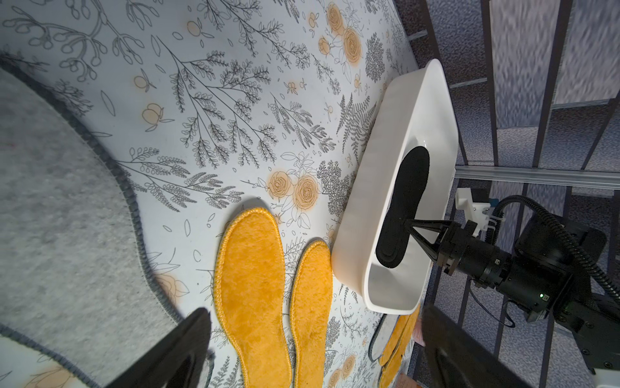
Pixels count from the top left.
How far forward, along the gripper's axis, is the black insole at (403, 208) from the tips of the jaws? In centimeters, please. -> 30.9
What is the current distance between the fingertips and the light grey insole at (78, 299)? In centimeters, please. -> 14.5
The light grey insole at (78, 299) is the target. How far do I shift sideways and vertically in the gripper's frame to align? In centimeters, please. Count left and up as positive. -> 14.1, -2.4
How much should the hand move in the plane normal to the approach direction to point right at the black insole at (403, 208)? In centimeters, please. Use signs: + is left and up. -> -17.9, -13.2
